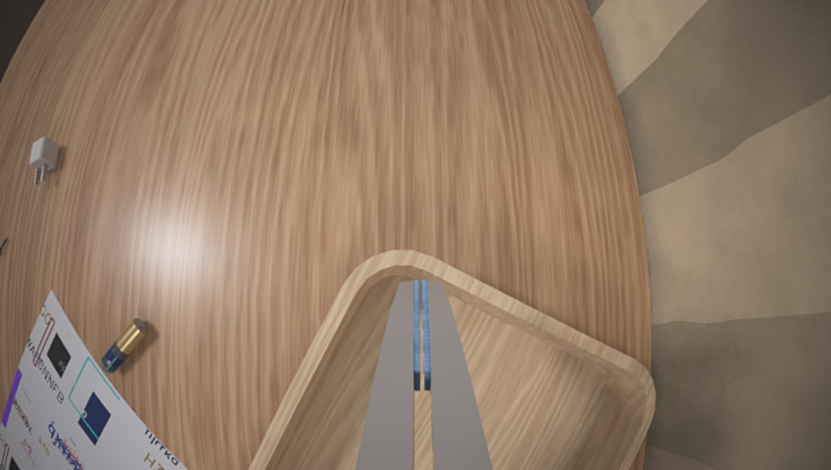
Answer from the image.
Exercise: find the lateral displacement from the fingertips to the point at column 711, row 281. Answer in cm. 19.0 cm to the right
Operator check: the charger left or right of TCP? left
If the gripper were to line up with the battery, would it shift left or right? left
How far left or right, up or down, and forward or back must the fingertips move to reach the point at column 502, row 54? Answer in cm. 7.0 cm to the right, then 7.0 cm up, then 22.0 cm forward
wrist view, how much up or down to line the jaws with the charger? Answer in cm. 3.2 cm up
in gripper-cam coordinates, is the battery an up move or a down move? down
